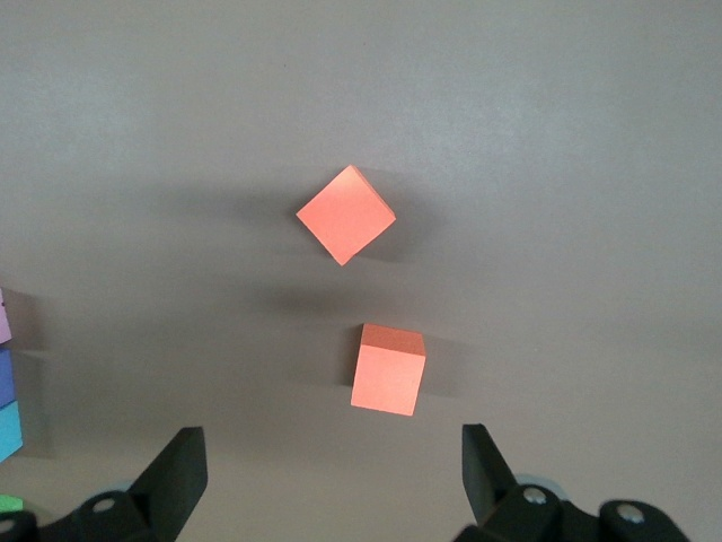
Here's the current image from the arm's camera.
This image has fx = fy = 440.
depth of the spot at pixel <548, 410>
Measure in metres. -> 0.459 metres
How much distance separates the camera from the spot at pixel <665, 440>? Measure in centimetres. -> 46.0 centimetres
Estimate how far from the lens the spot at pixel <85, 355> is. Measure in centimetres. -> 47.4 centimetres
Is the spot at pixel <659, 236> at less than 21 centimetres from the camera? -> no
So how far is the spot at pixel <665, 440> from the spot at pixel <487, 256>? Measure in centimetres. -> 28.2 centimetres
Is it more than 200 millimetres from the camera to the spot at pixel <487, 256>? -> yes
